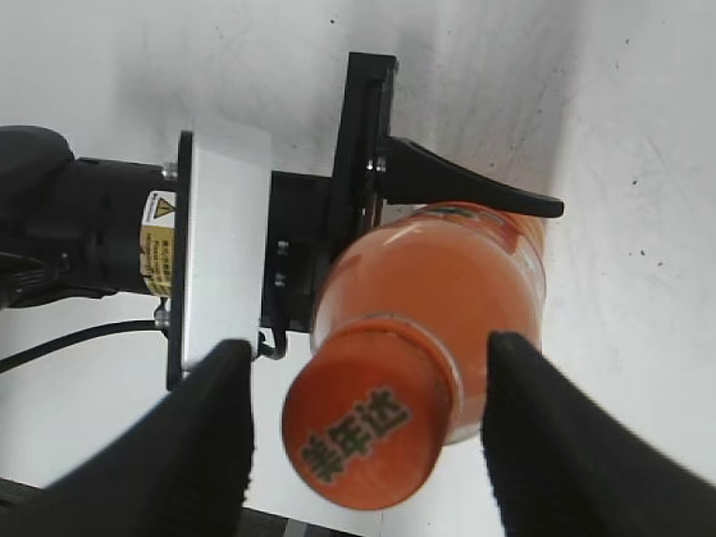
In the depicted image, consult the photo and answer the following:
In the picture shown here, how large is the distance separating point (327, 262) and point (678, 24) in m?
0.202

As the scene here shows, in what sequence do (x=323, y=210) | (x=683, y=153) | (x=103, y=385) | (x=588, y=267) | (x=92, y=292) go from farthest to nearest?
(x=103, y=385), (x=588, y=267), (x=683, y=153), (x=92, y=292), (x=323, y=210)

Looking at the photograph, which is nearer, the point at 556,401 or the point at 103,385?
the point at 556,401

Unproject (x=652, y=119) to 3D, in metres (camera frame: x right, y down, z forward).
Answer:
(0.141, -0.071, 0.298)

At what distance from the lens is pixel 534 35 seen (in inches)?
12.05

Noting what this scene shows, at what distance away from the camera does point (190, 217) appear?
17.7cm

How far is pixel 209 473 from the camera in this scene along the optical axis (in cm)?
9.3

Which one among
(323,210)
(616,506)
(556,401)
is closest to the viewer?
(616,506)

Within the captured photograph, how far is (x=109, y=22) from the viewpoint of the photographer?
375 mm

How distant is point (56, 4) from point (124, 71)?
0.060 meters

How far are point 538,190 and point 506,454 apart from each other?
238 millimetres

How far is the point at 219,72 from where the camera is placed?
36.1 cm

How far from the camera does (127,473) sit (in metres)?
0.077

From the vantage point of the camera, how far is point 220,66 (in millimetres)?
360

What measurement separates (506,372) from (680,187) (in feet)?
0.804

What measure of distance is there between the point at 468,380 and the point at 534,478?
0.131ft

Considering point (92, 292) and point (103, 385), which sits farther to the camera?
point (103, 385)

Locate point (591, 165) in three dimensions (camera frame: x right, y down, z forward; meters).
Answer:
(0.116, -0.051, 0.311)

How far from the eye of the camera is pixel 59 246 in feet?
0.829

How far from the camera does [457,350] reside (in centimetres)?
13.1

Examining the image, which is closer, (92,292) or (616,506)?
(616,506)

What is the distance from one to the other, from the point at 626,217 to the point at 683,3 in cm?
10.1

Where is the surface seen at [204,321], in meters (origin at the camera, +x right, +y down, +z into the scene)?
(-0.044, 0.015, 0.184)
